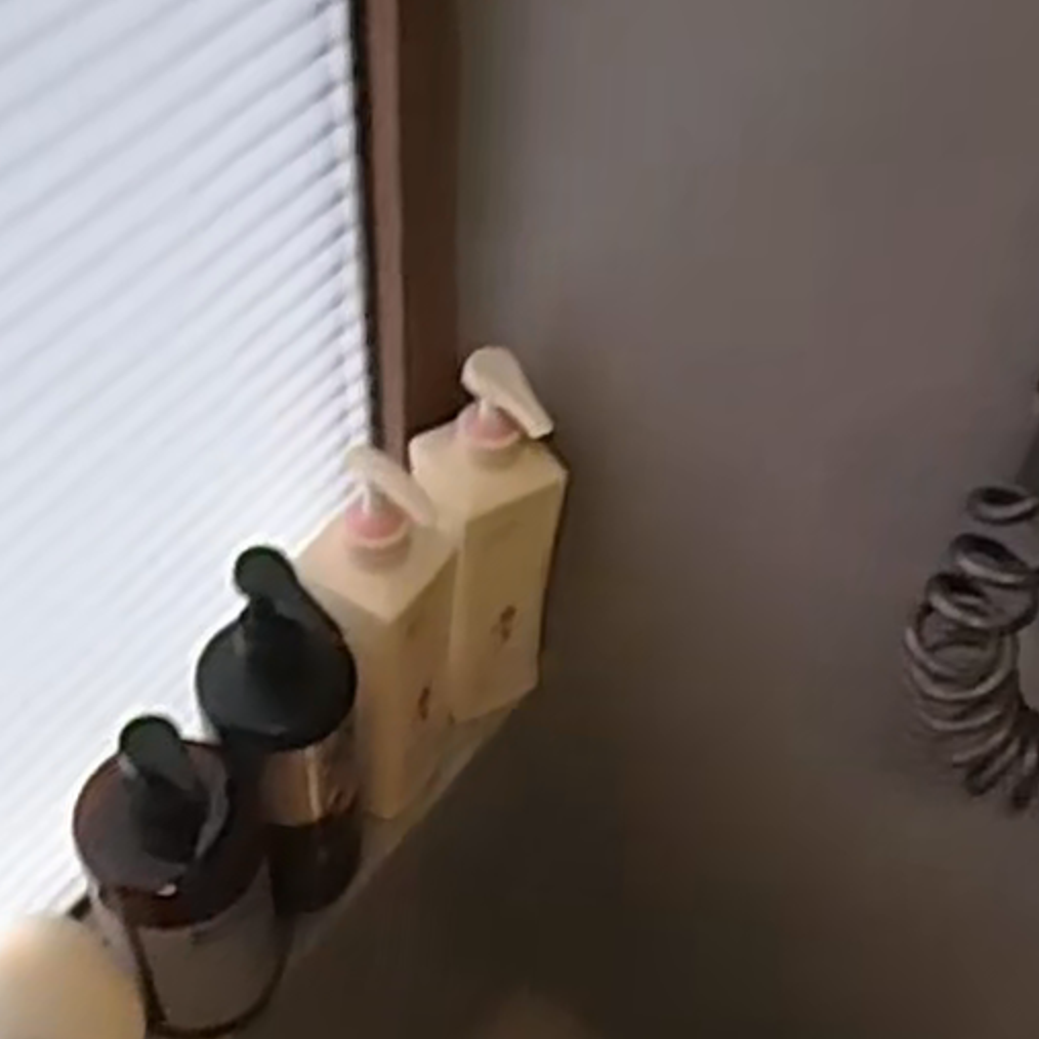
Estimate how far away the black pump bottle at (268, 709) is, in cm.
81.5
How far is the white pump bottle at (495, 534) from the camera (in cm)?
92.4
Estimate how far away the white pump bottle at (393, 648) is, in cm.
88.2
